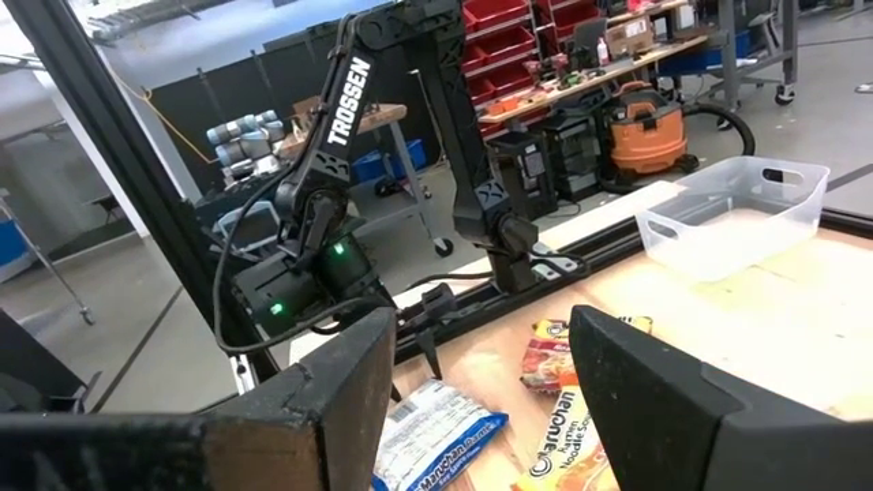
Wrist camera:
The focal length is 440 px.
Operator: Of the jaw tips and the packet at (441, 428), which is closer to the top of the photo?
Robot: the jaw tips
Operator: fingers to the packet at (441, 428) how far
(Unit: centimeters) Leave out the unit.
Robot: 34.4
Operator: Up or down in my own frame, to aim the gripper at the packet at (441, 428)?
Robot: down
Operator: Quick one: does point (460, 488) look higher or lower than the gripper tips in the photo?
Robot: lower
